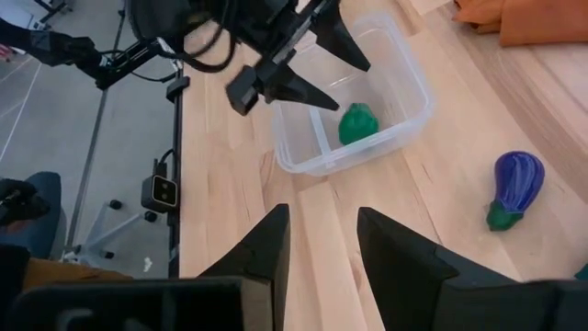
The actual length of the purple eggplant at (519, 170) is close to 6.7 cm.
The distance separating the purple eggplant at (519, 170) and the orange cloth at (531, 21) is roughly 17.1 cm.
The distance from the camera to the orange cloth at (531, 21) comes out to 30.7 cm.
